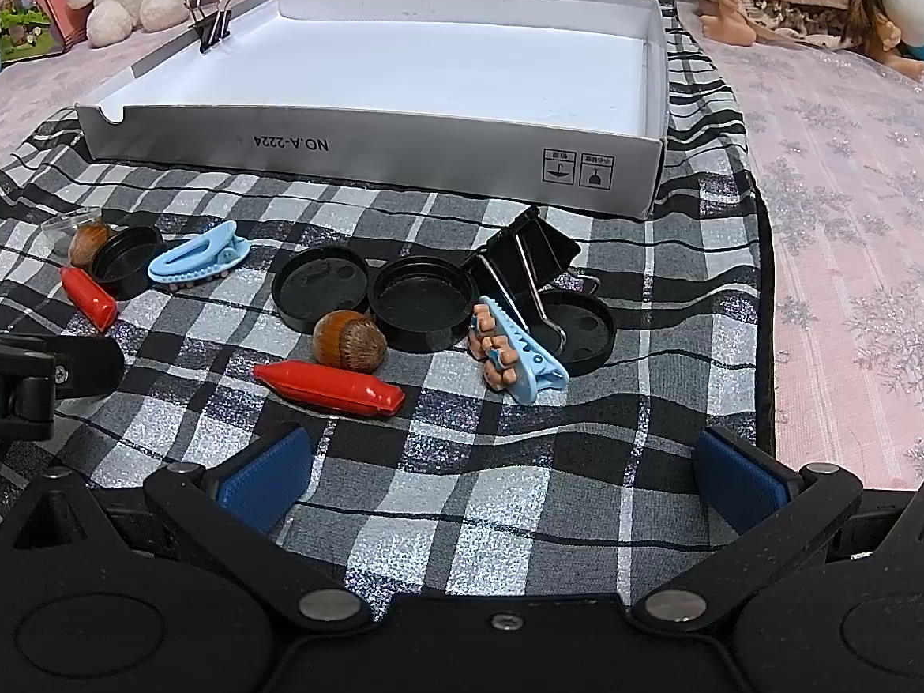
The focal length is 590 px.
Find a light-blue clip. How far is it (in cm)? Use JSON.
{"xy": [208, 255], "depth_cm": 18.9}
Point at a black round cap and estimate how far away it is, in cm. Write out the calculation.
Position in the image: (322, 280)
Edge pixels: (274, 304), (368, 267)
Span in the image = √((368 − 274)² + (304 − 267)²) = 101 px
Physical span ≈ 3.5 cm
Distance = focal length × physical span / span in the image = 590 × 3.5 / 101 = 20.4 cm
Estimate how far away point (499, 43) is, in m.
0.366
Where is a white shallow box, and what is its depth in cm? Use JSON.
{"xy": [533, 95], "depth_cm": 30.5}
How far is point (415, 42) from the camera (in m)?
0.371
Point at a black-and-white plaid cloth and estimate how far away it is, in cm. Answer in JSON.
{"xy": [471, 491], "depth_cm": 13.8}
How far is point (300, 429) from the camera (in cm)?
12.4
